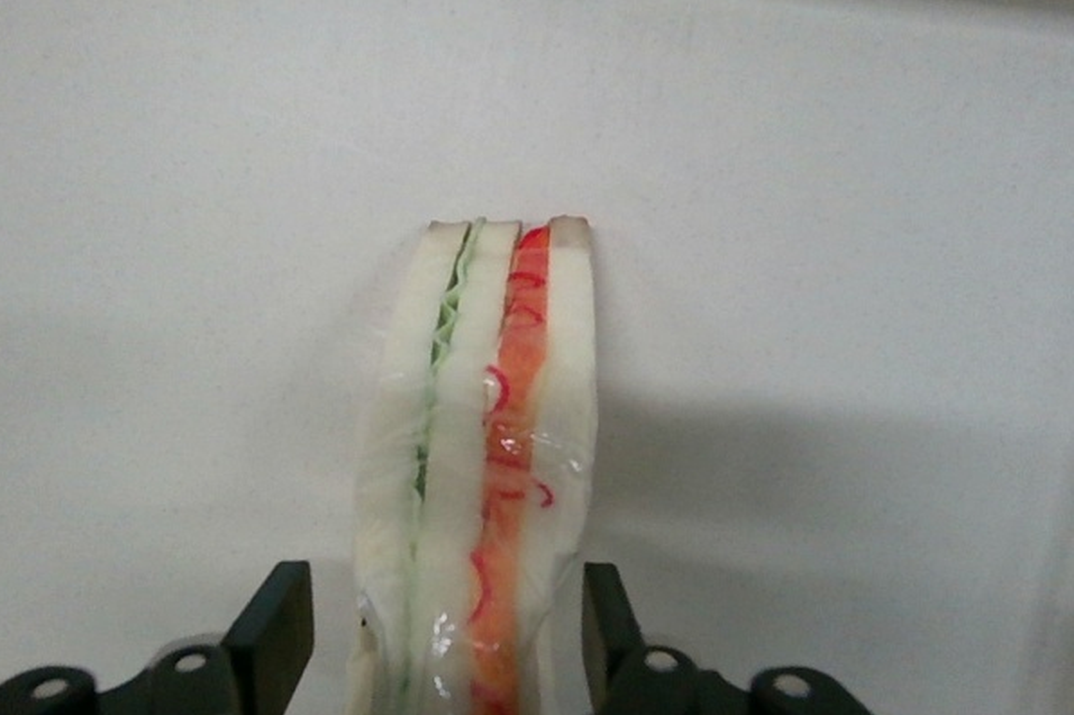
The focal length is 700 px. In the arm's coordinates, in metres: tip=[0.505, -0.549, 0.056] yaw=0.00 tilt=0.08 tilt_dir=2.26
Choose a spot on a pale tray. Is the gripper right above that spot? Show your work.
Pale tray: pixel (139, 285)
Where the gripper would land: (450, 589)
Offset right in the picture: about -0.099 m
Offset up in the picture: about 0.072 m
Picture right, in the arm's axes = (cos(yaw), sin(yaw)) = (cos(0.00), sin(0.00)) = (1.000, 0.000)
Picture up, in the arm's axes = (-sin(yaw), cos(yaw)) = (0.000, 1.000)
Move = offset right * picture right + offset up * picture up = -0.099 * (1.000, 0.000) + 0.072 * (0.000, 1.000) = (-0.099, 0.072) m
Target = tip + move = (0.505, -0.549) + (-0.099, 0.072) = (0.406, -0.477) m
Length of the move = sqrt((-0.099)^2 + 0.072^2) = 0.122 m
Lined up (within 0.02 m)? 0.122 >= 0.02, so no
